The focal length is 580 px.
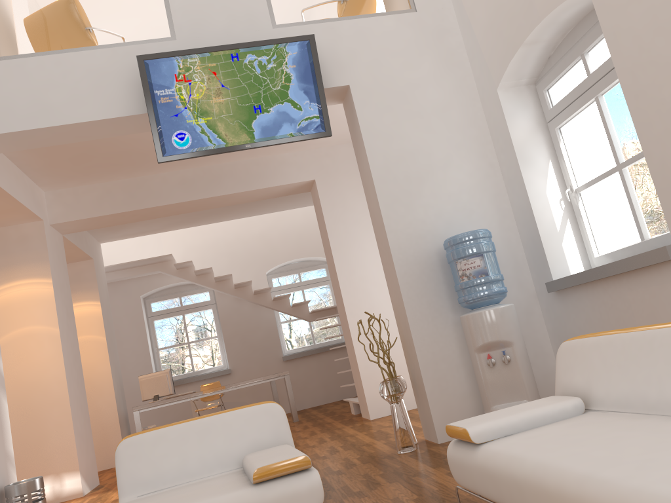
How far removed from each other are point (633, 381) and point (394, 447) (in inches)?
110

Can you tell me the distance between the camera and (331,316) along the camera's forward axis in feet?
31.2

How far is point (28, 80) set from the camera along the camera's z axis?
4.50 m

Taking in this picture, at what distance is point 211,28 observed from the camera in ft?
15.8

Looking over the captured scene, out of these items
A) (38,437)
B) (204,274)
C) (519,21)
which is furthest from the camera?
(204,274)

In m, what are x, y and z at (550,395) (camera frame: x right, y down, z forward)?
(1.71, 1.14, 4.62)

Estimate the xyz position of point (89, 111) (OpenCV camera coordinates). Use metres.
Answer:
(-1.92, -1.09, 4.53)

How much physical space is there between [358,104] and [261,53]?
0.90m

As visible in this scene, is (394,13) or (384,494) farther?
(394,13)

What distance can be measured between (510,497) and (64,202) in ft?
20.4

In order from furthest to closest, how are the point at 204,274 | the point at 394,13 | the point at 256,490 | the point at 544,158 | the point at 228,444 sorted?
1. the point at 204,274
2. the point at 394,13
3. the point at 544,158
4. the point at 228,444
5. the point at 256,490

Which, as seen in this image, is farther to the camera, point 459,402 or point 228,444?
point 459,402

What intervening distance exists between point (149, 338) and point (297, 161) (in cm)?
520

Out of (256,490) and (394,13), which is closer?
(256,490)

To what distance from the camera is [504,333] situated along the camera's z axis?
4184 mm

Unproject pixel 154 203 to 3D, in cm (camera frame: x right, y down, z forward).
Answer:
(-215, -57, 691)

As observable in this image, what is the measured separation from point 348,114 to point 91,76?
2.12 meters

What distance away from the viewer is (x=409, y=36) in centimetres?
510

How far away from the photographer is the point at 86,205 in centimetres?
679

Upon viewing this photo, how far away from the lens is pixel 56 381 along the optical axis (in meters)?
6.16

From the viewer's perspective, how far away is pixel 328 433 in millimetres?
6428

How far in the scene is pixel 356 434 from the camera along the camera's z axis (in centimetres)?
589

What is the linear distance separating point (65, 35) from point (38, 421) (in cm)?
389
